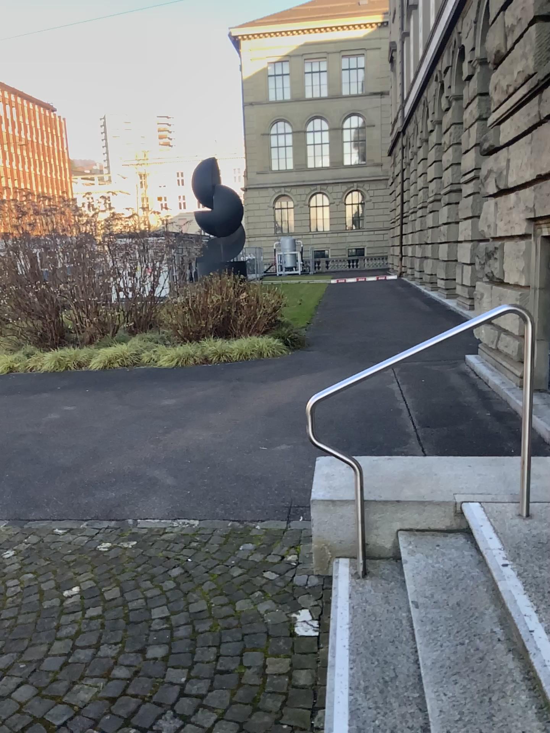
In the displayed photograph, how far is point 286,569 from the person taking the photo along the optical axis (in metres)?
3.14

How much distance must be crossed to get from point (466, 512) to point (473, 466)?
67 cm

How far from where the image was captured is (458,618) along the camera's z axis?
226 cm

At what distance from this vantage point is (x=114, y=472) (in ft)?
15.5

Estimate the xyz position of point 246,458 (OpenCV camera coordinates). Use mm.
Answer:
(-221, 802, 4887)

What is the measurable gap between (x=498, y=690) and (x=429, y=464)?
1512 mm

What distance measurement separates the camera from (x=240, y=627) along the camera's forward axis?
271 cm

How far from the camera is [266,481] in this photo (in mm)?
4434

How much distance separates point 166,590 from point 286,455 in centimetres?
199

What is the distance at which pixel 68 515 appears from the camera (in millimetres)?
4074

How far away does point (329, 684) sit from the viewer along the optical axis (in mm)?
2207

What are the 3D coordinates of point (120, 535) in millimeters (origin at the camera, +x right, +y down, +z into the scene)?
(-937, 1081, 3711)

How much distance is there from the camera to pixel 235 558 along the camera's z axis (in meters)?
3.32

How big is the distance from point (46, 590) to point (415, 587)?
1867 mm

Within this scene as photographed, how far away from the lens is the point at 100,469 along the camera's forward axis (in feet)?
15.7

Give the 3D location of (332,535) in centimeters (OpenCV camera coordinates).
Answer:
(30, 90, 310)

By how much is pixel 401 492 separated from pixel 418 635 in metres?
0.99
